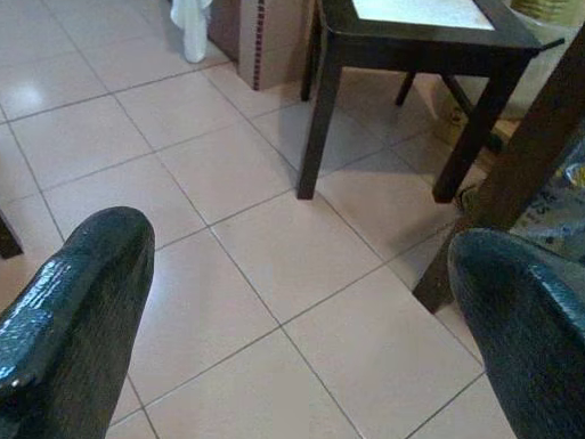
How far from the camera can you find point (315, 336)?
2.839ft

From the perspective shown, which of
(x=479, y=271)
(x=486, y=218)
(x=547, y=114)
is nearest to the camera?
(x=479, y=271)

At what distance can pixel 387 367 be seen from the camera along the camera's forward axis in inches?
33.28

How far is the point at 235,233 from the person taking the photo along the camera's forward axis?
984 millimetres

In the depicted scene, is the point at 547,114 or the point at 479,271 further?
the point at 547,114

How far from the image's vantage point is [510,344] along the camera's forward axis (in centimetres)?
8.2

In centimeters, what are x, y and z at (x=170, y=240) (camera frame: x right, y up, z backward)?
(-25.2, -4.2, -95.3)

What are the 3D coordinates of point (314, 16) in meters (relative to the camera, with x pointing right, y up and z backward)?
(0.053, 0.504, -1.141)

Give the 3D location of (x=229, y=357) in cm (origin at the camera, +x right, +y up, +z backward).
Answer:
(-11.1, -24.3, -82.1)

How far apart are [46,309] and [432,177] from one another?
117.3 centimetres

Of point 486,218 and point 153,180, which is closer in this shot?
point 486,218

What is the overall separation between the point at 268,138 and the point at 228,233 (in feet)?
1.048

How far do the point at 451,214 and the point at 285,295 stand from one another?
45.3 cm

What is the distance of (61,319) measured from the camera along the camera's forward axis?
0.201 feet

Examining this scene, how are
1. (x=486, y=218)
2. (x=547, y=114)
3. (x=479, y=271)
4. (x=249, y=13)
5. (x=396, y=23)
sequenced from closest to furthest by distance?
(x=479, y=271), (x=547, y=114), (x=486, y=218), (x=396, y=23), (x=249, y=13)

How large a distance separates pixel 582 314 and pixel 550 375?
1.2 cm

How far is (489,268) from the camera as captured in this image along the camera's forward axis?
0.288ft

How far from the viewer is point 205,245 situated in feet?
3.137

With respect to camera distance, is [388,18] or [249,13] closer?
[388,18]

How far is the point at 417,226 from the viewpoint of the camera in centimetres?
105.7

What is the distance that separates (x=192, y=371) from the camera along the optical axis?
0.799 metres

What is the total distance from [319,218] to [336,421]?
16.73 inches

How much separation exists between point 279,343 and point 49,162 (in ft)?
2.198
